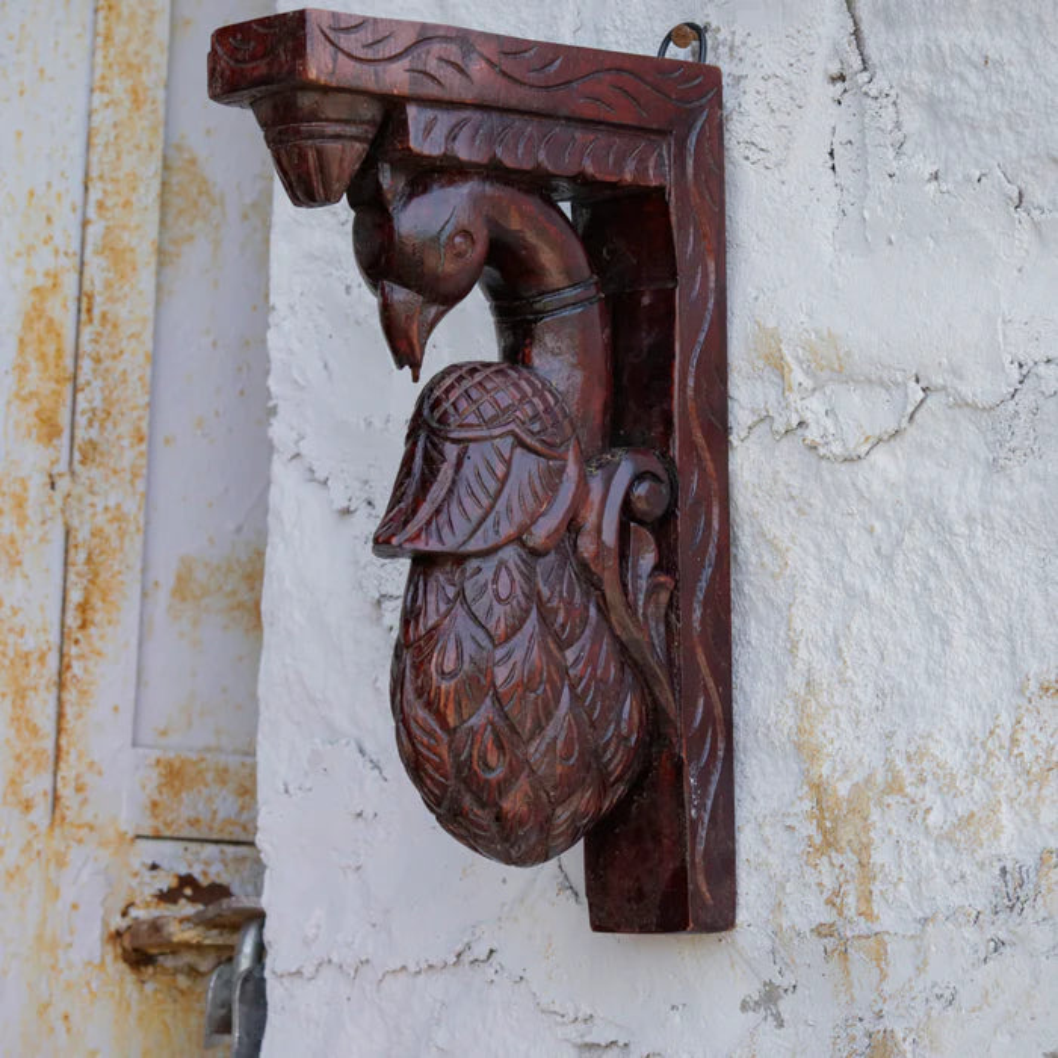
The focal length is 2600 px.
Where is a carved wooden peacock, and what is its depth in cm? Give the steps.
Position in the image: (511, 528)
Edge pixels: (475, 177), (547, 854)
Apparent span = √((547 − 475)² + (854 − 177)²) = 681 px
Real span ≈ 27.5 cm
Distance from the camera = focal length × real span ÷ apparent span = 2600 × 27.5 ÷ 681 = 105.0 cm
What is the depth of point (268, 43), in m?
1.000
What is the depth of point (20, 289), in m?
1.423
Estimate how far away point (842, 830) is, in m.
1.078
